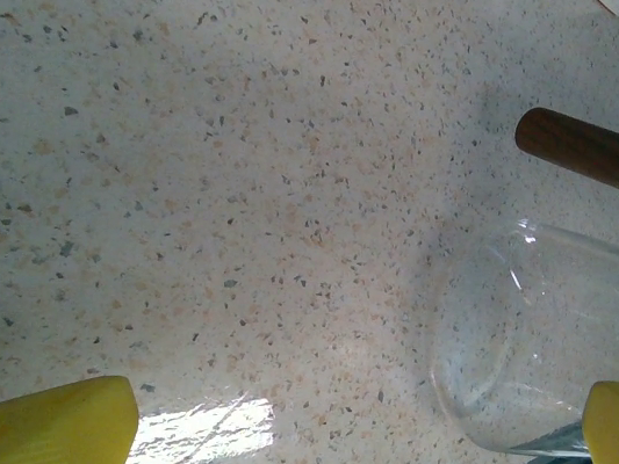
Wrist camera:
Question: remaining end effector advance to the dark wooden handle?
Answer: around 0.11 m

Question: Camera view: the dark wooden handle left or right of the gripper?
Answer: right

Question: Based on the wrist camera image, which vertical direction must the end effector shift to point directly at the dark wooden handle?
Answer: up

